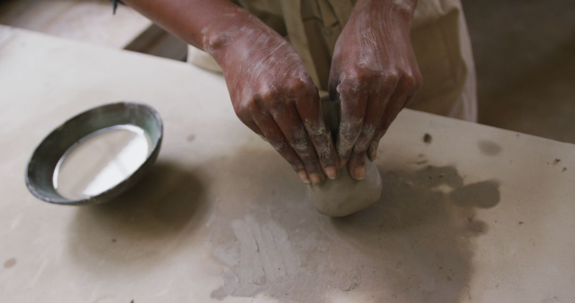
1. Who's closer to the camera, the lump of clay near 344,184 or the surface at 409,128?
The lump of clay near 344,184.
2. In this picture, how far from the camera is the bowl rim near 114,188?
About 56.8 cm.
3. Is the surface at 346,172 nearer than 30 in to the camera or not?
Yep.
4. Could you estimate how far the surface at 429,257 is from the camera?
About 51.1 cm.
